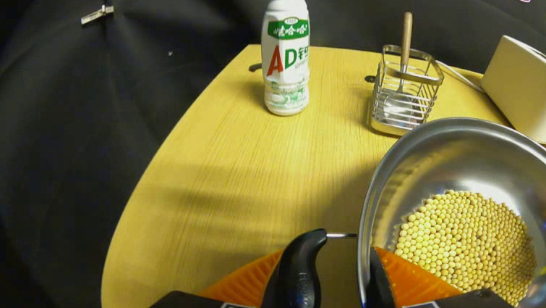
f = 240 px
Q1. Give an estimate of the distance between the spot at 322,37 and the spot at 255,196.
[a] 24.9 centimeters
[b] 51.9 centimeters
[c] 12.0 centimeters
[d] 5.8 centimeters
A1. [b]

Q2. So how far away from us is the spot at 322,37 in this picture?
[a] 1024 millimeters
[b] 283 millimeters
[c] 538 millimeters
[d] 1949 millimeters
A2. [c]

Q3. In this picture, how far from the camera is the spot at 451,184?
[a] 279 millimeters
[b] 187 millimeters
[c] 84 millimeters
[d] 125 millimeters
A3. [b]

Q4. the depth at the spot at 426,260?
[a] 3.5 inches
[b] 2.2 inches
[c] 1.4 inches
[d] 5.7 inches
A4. [d]

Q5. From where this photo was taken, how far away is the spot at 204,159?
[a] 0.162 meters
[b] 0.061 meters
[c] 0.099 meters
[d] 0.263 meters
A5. [d]

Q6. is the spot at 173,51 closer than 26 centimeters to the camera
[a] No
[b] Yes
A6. [a]

